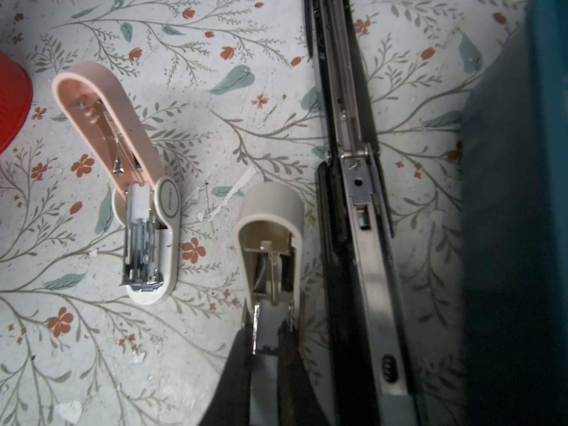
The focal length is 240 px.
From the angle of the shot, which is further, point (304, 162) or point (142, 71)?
point (142, 71)

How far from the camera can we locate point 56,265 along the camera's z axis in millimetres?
142

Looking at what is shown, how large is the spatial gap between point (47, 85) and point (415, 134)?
0.918ft

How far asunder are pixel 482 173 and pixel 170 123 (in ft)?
0.586

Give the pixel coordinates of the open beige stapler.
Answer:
[271,206]

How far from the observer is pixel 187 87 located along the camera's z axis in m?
0.168

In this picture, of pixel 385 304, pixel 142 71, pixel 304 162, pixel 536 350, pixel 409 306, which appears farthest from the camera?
pixel 142 71

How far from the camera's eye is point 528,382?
0.075 meters

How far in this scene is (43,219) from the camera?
150 millimetres

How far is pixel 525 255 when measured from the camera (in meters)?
0.079

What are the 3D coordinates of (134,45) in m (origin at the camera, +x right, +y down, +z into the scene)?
(-0.123, -0.128, 0.183)

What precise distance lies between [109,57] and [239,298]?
0.681 ft

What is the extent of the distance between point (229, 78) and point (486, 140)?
0.497 feet

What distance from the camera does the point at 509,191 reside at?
90 mm

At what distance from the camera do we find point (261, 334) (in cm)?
10.0

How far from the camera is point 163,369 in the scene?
12.4 cm

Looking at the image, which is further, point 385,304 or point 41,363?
point 41,363

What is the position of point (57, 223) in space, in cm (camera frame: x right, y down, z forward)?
(-15.3, 0.6, 14.9)
